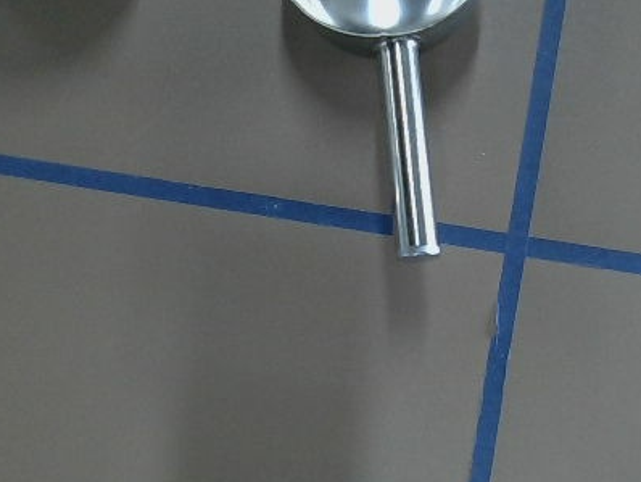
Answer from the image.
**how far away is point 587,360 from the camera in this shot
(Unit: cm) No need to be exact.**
34 cm

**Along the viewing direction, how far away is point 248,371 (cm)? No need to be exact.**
36 cm

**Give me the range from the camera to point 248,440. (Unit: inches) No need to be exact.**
14 in

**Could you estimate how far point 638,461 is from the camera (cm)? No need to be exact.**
34 cm

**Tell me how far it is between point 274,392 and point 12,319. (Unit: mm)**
134 mm

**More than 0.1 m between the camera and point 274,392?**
yes

